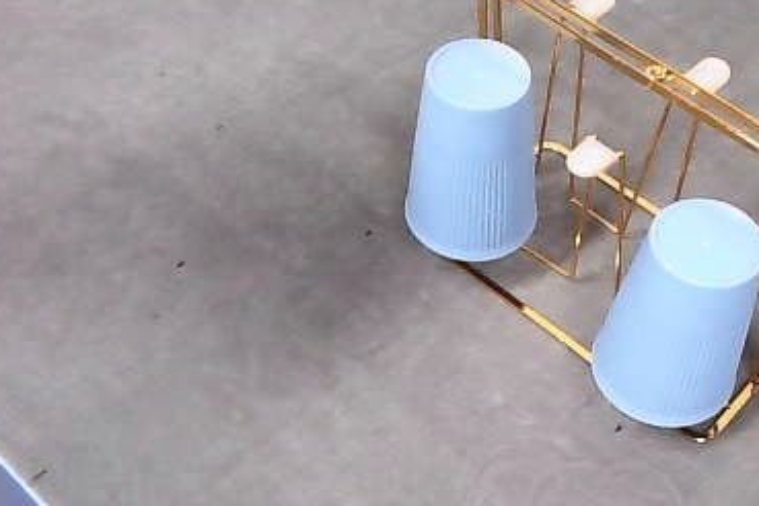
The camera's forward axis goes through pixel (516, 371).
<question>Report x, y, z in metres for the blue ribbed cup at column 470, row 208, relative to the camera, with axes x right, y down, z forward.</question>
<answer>(-0.027, -0.093, 0.530)</answer>
